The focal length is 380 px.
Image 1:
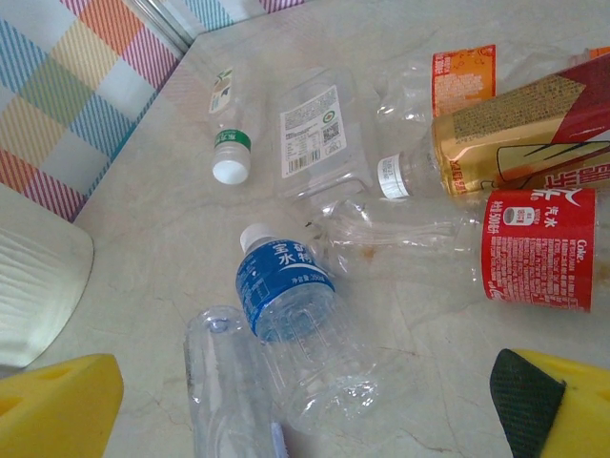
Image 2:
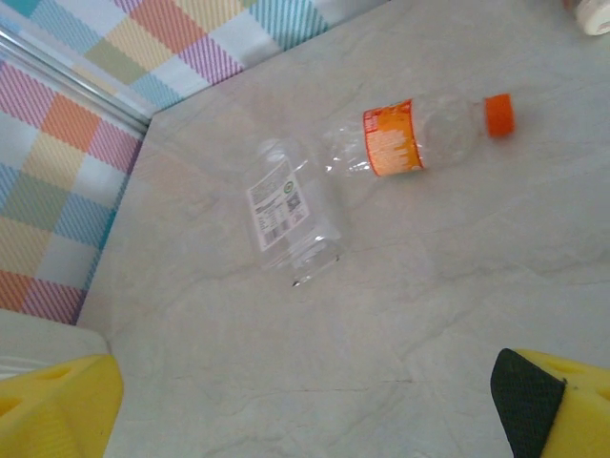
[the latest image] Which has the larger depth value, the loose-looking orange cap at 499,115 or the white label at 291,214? The white label.
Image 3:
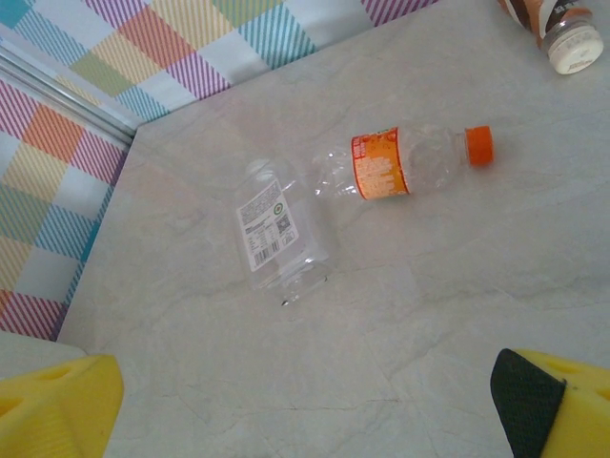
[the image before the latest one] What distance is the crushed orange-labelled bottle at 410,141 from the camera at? Roughly 30.0 centimetres.
